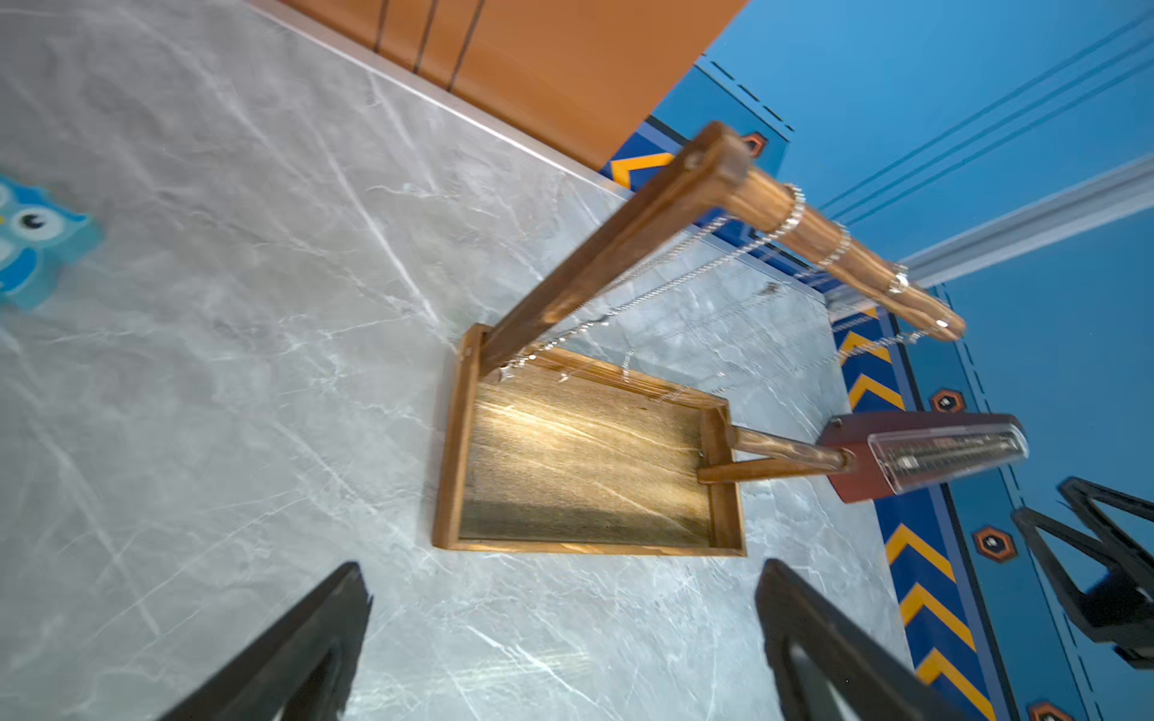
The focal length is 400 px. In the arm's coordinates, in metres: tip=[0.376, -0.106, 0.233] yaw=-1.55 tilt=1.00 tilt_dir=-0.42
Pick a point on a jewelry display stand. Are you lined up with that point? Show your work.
Jewelry display stand: pixel (627, 431)
Spot straight below the gripper: (379, 551)
Offset right in the picture ≈ 0.214 m
Offset up in the picture ≈ 0.098 m
Picture right, in the arm's axes = (cos(yaw), sin(yaw)) = (cos(-1.55), sin(-1.55)) = (0.021, -1.000)
Picture up, in the arm's axes = (-sin(yaw), cos(yaw)) = (1.000, 0.021)
Move = offset right · picture right + offset up · picture up = 0.214 · (0.021, -1.000) + 0.098 · (1.000, 0.021) = (0.102, -0.212) m
Goal = tip + move = (0.376, -0.106) + (0.102, -0.212) = (0.478, -0.318) m
Distance to move = √(0.102² + (-0.212)²) = 0.235 m
Lined up (within 0.02 m)? 0.235 ≥ 0.02, so no
